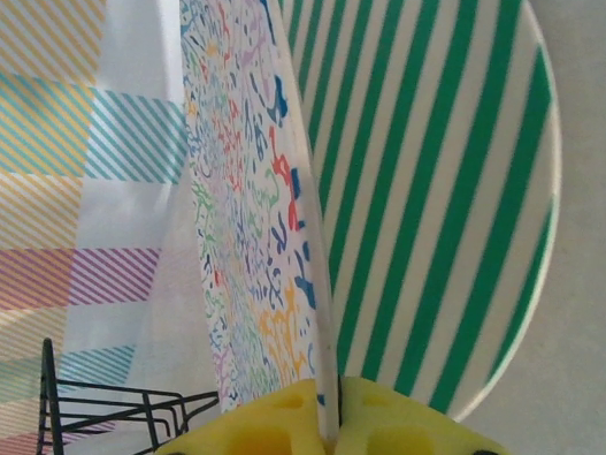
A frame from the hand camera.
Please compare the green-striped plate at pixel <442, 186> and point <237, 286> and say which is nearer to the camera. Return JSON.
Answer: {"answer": "green-striped plate at pixel <442, 186>"}
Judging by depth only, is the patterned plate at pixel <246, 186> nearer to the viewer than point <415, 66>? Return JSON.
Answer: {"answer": true}
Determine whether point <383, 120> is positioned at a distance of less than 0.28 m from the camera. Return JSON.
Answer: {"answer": true}
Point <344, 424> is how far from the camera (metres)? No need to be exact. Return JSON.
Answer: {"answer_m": 0.07}
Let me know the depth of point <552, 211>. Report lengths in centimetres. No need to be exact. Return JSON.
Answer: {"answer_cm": 13}
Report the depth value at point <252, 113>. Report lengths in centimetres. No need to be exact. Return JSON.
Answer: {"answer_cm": 12}
